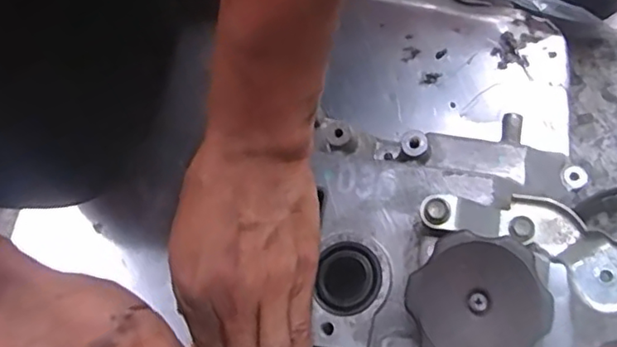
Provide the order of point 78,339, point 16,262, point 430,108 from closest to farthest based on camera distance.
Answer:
point 78,339, point 16,262, point 430,108

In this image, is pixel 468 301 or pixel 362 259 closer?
pixel 468 301

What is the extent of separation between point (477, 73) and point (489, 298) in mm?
217

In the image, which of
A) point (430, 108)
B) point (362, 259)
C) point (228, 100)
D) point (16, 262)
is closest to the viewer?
point (16, 262)

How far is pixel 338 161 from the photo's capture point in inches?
15.37

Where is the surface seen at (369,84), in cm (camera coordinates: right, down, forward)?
(4.9, -7.0, 46.3)

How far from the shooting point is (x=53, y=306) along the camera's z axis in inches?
10.95

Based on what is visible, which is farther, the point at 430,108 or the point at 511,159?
the point at 430,108

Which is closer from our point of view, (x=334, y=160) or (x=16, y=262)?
(x=16, y=262)

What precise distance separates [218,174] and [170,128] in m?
0.16

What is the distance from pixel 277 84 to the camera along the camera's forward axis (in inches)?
12.23

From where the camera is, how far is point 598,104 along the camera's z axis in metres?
0.46

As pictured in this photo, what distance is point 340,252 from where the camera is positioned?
1.213 ft

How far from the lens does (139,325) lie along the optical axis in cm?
27.5

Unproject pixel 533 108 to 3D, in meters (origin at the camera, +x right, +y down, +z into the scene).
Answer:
(0.169, -0.048, 0.425)

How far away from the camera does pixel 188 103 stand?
0.48 metres

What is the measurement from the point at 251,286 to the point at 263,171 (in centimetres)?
6.1

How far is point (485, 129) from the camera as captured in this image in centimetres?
43.8

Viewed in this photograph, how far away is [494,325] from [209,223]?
0.518 ft

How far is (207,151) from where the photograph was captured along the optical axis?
34.7 cm

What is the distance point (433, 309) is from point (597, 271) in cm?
9.9

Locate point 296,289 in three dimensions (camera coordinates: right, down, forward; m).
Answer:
(-0.005, 0.064, 0.346)

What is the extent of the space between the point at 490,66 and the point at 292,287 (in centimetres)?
22.6
